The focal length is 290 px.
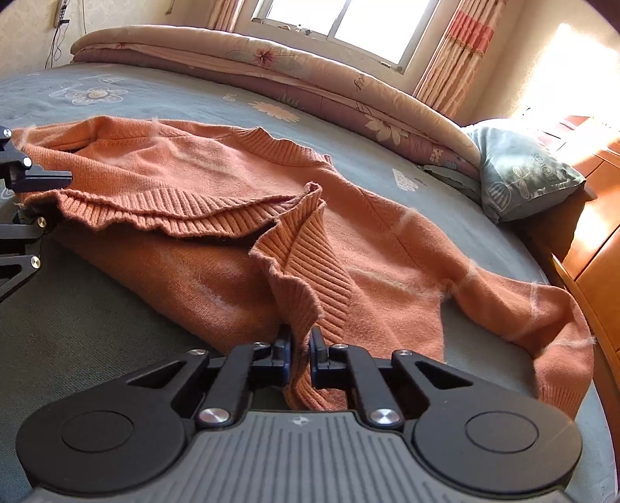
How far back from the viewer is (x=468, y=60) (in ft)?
5.077

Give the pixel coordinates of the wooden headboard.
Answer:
[597,240]

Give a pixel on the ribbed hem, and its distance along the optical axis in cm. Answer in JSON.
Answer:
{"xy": [305, 263], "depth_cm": 18.7}

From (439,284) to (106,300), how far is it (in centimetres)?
31.4

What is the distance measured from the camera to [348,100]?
834 mm

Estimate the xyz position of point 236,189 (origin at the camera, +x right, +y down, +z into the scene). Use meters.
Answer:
(-0.072, -0.088, 0.317)

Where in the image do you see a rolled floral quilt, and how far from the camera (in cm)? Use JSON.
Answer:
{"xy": [310, 73], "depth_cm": 79.2}

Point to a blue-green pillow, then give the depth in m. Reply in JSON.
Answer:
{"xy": [527, 170], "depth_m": 0.662}

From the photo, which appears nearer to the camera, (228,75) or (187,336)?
(187,336)

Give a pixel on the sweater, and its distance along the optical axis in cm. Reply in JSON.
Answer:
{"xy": [186, 181], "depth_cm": 30.2}

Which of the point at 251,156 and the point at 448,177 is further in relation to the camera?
the point at 448,177

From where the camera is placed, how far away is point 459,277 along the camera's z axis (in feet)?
0.953

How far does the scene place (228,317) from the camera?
164 millimetres

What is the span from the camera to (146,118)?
1.354 feet

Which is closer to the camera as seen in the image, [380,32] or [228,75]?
[228,75]

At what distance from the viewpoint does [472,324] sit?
29.2cm

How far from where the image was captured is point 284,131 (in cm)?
58.7

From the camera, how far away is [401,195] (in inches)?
20.67

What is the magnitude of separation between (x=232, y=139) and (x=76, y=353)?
382mm

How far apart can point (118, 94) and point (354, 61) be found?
216.0 centimetres

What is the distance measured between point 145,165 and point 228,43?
810 mm

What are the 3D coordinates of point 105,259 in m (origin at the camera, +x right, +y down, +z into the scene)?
(-0.137, -0.005, 0.171)
